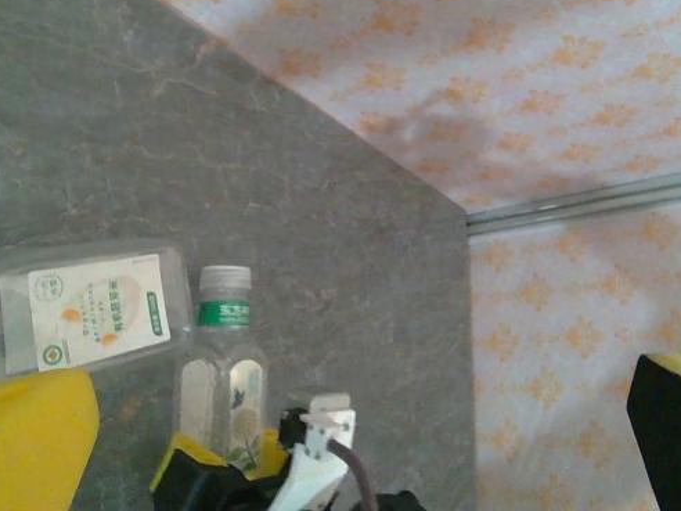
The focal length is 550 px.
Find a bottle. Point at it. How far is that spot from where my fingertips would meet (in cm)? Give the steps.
Where the fingertips would meet: pixel (360, 381), depth ≈ 9.4 cm
Bottle: pixel (223, 366), depth ≈ 39.6 cm
Ahead = object depth − fingertip depth = 39.6 − 9.4 = 30.2 cm
Right of the fingertips ≈ -9.6 cm
Down from the fingertips ≈ 10.1 cm
Straight-line distance = √(ahead² + right² + down²) = √(30.2² + (-9.6)² + 10.1²) = 33.3 cm
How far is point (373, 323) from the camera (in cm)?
65.1
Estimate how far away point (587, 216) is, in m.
0.845
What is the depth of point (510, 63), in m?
0.569
